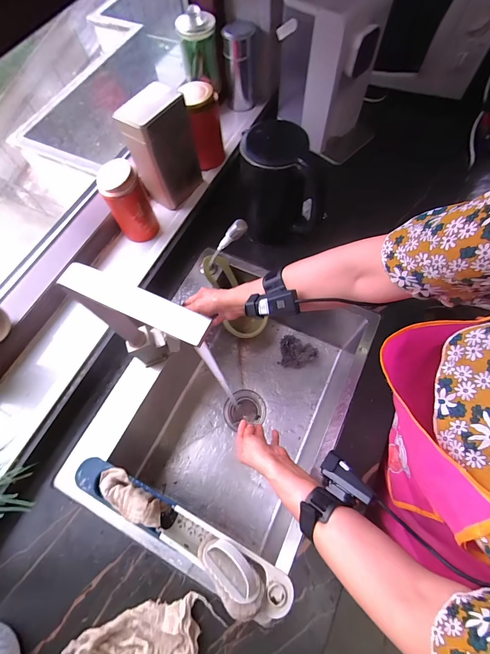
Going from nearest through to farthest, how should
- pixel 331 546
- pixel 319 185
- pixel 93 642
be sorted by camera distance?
pixel 331 546
pixel 93 642
pixel 319 185

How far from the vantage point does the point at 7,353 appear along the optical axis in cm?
59.5

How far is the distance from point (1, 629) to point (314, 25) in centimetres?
123.4

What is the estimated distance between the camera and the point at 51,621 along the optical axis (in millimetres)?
496

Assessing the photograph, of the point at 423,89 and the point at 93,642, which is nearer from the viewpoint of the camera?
the point at 93,642

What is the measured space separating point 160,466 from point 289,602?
0.395 m

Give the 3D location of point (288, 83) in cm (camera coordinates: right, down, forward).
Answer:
(12.0, -67.7, 83.5)

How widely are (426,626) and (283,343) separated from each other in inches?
24.00

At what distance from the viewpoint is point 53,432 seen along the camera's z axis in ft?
2.019

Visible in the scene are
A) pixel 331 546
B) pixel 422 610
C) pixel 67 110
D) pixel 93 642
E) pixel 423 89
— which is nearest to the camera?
pixel 422 610

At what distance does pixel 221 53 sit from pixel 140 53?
194 mm

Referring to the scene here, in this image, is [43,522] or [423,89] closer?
[43,522]

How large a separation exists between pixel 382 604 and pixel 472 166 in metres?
1.016

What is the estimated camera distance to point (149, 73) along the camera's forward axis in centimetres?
73.9

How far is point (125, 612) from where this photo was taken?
0.474 m

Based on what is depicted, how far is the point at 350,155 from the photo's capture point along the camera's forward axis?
2.722ft

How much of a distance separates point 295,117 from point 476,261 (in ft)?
3.035

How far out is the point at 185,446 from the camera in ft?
2.507

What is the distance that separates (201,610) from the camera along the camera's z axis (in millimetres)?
480

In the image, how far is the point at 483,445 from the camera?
24.0 centimetres

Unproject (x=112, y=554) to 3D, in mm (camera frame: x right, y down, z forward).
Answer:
(-228, 389, 516)

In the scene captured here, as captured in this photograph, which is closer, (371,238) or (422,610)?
(422,610)

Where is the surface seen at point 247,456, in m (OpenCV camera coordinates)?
(0.004, 0.206, 0.479)
